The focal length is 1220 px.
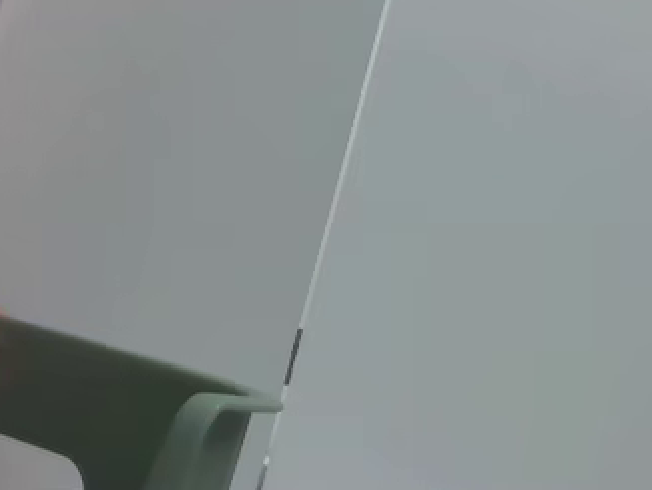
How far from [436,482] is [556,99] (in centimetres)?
28.8

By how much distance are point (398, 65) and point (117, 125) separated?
31.5 cm

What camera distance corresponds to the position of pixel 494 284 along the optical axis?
873 mm

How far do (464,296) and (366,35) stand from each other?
209 millimetres

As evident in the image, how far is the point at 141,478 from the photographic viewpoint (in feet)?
1.20

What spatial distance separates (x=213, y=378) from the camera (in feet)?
1.19

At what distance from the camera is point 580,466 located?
2.718 ft

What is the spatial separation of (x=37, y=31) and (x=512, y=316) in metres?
0.41

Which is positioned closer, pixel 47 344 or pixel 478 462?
pixel 47 344

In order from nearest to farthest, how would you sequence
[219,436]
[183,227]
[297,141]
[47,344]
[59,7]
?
[219,436] < [47,344] < [59,7] < [183,227] < [297,141]

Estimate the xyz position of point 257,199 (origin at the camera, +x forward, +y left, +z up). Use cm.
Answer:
(82.6, 4.6, 3.0)

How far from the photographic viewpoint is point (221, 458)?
1.024 feet

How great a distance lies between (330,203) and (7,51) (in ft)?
1.24

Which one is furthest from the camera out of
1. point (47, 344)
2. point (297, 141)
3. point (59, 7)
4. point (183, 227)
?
point (297, 141)

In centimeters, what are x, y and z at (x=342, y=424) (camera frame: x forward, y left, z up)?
(89.9, -1.2, -13.3)

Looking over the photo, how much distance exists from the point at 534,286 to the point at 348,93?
0.20 m

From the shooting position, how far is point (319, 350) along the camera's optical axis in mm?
916

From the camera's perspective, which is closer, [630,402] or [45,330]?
[45,330]

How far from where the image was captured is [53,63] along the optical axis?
0.62 m

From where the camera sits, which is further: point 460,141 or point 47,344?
point 460,141

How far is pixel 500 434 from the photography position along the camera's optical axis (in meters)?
0.85

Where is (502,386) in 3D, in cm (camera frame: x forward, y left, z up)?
(85.8, -12.5, -10.0)

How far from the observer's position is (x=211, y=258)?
0.79 metres
